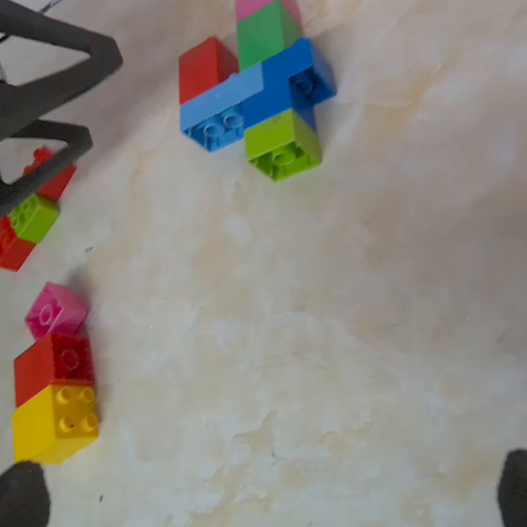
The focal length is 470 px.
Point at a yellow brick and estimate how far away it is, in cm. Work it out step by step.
Location: (55, 422)
Edges: (12, 424), (97, 424)
Span in pixels = 97 - 12 = 85 px
Actual span ≈ 5.4 cm
Distance = focal length · actual span / span in pixels = 470 · 5.4 / 85 = 29.9 cm
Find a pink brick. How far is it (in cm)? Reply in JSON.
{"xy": [55, 315], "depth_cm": 33.5}
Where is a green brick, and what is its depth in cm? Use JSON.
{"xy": [284, 151], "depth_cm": 27.0}
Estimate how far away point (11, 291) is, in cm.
40.7
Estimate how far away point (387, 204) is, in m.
0.251
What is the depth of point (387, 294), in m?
0.235
